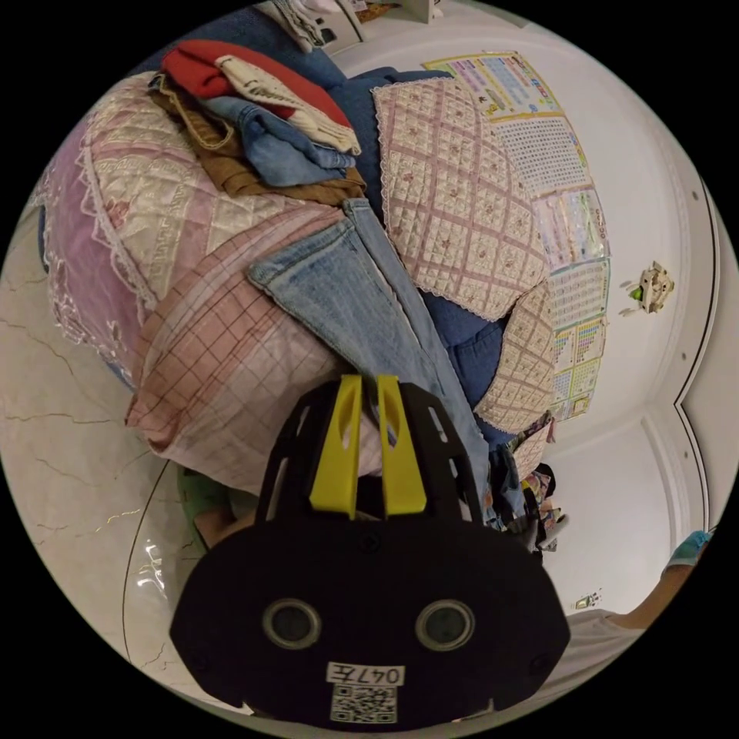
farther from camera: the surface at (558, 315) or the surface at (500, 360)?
The surface at (558, 315).
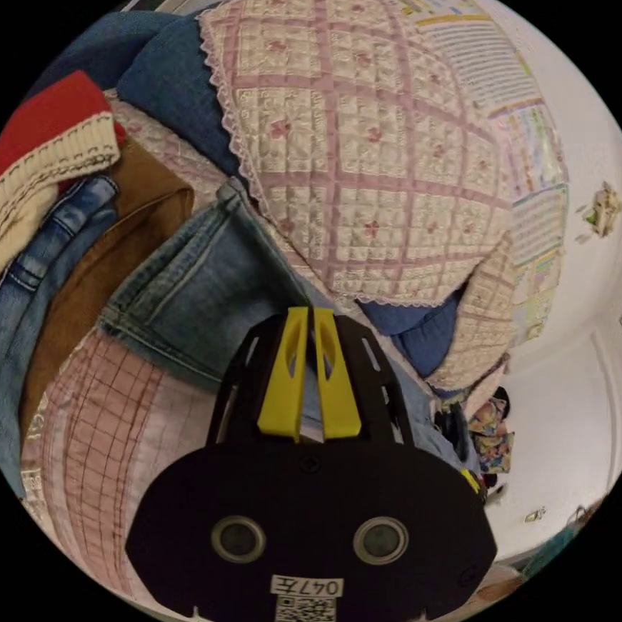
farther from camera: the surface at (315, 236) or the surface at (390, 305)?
The surface at (390, 305).
